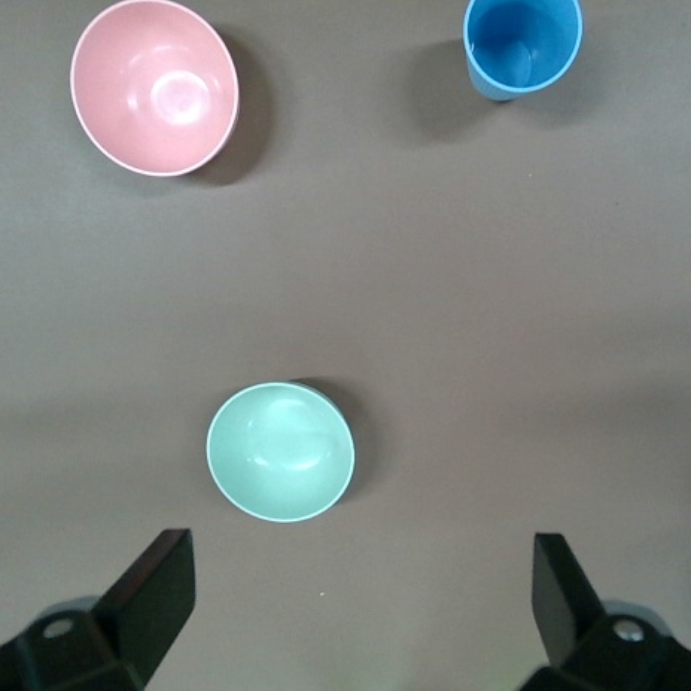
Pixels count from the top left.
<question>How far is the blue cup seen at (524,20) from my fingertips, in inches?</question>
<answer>About 17.6 inches.</answer>
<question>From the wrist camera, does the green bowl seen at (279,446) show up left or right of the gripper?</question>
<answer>Left.</answer>
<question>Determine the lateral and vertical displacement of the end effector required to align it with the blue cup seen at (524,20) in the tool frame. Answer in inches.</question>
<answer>Right 4.3 inches / up 11.0 inches.</answer>
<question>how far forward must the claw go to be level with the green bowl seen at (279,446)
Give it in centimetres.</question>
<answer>About 40.4 centimetres.</answer>
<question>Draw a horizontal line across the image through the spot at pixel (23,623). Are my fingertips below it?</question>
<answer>No.</answer>
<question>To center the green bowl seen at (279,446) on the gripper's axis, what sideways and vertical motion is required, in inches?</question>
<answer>Left 4.5 inches / down 3.8 inches.</answer>
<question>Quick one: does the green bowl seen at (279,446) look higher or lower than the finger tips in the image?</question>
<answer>Higher.</answer>
